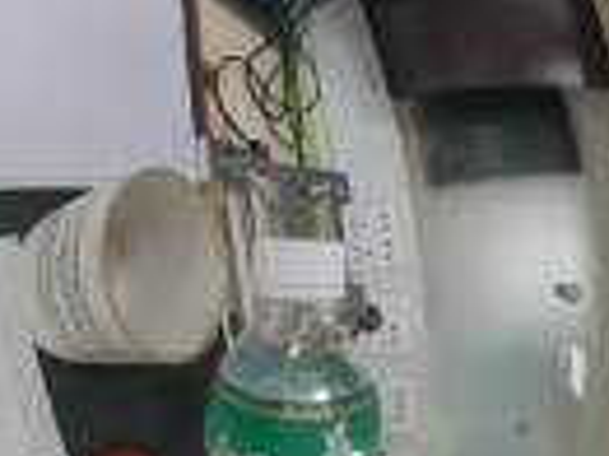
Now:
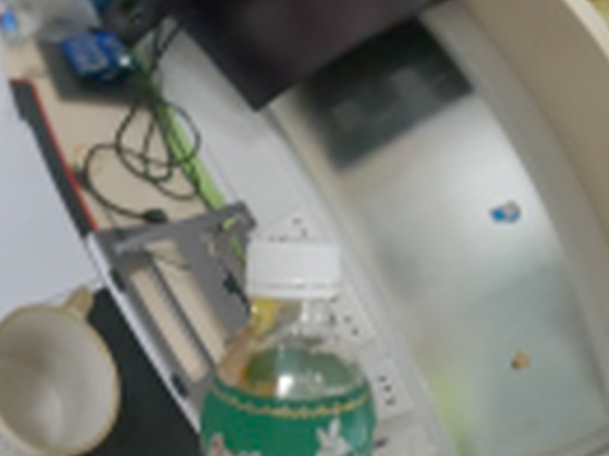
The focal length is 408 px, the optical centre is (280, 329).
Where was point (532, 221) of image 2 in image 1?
[585, 309]
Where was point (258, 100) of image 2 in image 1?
[398, 88]
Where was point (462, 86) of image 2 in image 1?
[574, 165]
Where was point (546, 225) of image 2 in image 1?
[595, 318]
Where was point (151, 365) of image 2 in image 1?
hidden
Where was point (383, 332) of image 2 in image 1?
[418, 351]
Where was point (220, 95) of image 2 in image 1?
[357, 67]
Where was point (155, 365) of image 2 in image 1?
hidden
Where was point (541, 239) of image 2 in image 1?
[586, 328]
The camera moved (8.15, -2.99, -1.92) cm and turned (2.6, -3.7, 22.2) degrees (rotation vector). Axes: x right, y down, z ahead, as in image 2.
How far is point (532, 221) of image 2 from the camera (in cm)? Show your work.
In image 1: (585, 309)
Lens distortion: too large to triangulate
Depth ≈ 43.1 cm
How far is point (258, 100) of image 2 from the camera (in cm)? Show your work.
In image 1: (398, 88)
Lens distortion: too large to triangulate
Depth ≈ 44.5 cm
